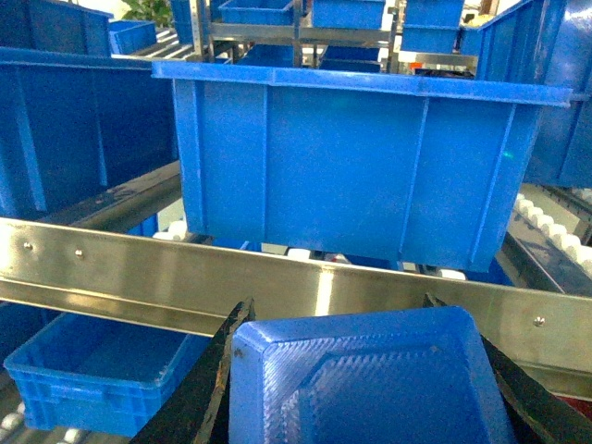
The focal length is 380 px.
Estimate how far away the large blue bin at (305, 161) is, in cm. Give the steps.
Real size ~ 30.8 cm
Endpoints: (180, 152), (520, 179)
Apparent size = sqrt((520 - 180)**2 + (179 - 152)**2) = 341 px
Distance from the camera = focal length * real size / apparent size = 380 * 30.8 / 341 = 34.3 cm
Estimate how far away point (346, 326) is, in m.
0.07
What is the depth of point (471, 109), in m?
0.30
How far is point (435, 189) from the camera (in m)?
0.33
